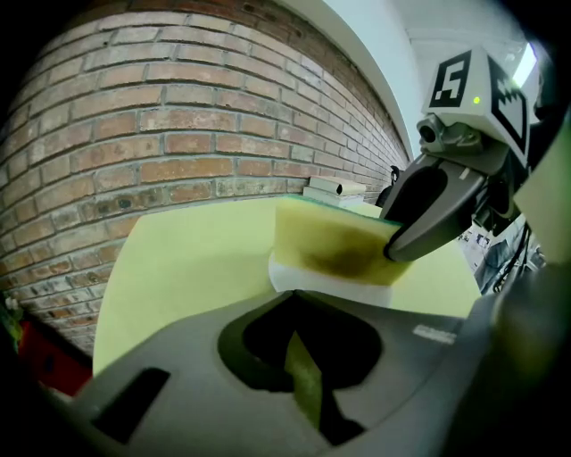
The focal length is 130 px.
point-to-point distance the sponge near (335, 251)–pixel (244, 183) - 340 mm
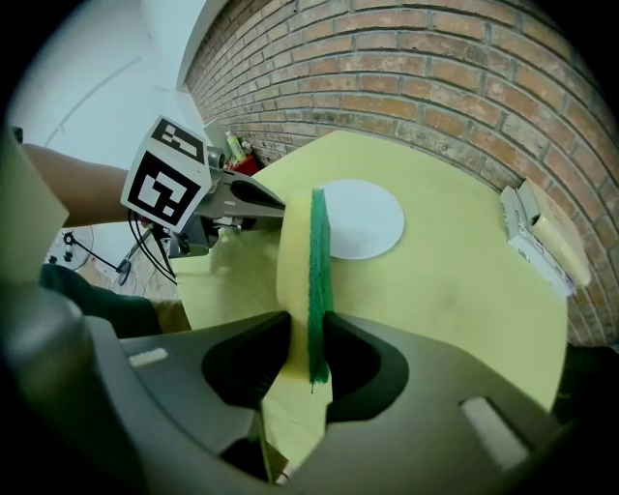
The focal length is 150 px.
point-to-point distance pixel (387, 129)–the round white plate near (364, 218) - 341 mm
